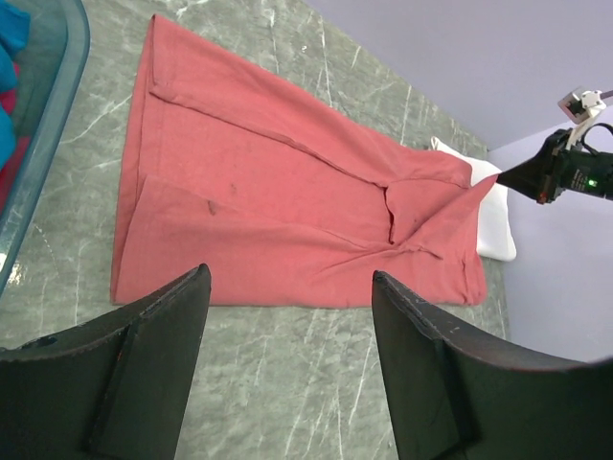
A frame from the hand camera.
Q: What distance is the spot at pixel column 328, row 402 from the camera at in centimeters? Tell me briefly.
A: The spot at pixel column 328, row 402 sits about 43.9 centimetres away.
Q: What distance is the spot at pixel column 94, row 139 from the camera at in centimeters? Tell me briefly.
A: The spot at pixel column 94, row 139 sits about 33.3 centimetres away.
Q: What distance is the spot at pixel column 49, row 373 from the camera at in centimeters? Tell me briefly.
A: The spot at pixel column 49, row 373 sits about 5.7 centimetres away.
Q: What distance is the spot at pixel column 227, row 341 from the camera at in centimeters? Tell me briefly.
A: The spot at pixel column 227, row 341 sits about 37.4 centimetres away.
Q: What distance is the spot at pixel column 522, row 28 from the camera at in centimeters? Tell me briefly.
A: The spot at pixel column 522, row 28 sits about 61.3 centimetres away.
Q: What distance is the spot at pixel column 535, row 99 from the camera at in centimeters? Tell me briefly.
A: The spot at pixel column 535, row 99 sits about 77.3 centimetres away.
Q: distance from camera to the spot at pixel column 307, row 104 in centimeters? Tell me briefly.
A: Looks like 50.7 centimetres.
